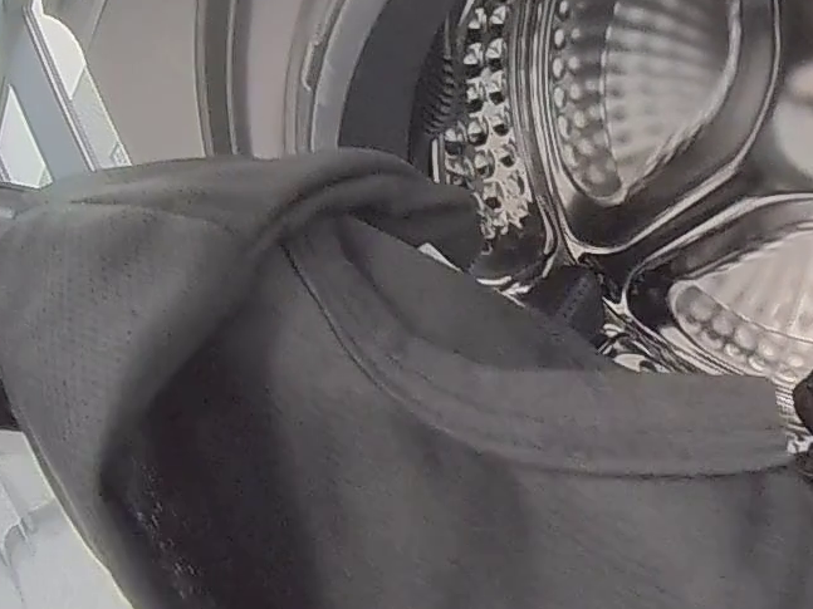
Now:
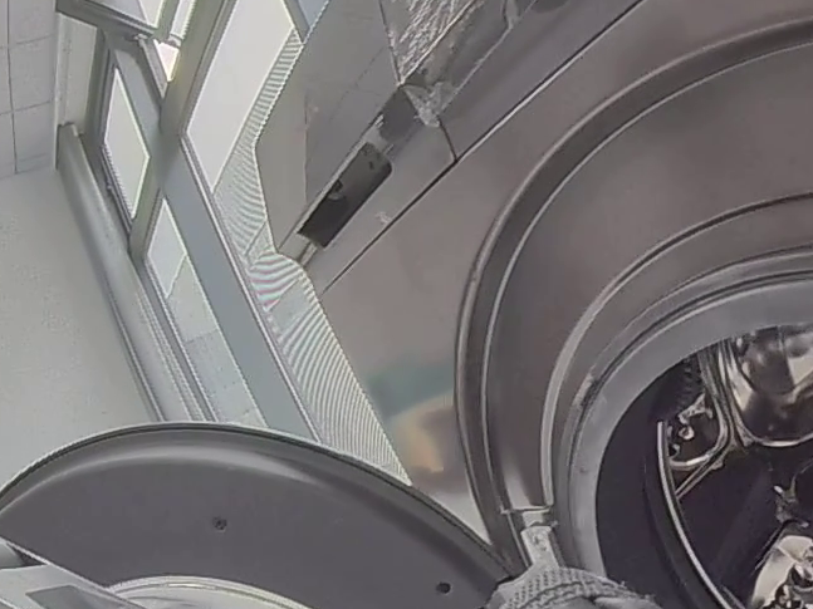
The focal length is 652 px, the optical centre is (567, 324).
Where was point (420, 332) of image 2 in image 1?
[166, 51]
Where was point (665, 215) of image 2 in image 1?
out of view
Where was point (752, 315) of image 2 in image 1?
out of view
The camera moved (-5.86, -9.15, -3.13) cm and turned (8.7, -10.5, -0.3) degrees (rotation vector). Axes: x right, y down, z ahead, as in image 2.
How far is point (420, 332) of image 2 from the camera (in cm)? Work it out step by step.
Same point in image 1: (166, 51)
Lens distortion: too large to triangulate
Estimated depth ≈ 34.6 cm
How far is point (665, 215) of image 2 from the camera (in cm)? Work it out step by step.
Same point in image 1: out of view, so can't triangulate
Estimated depth ≈ 22.7 cm
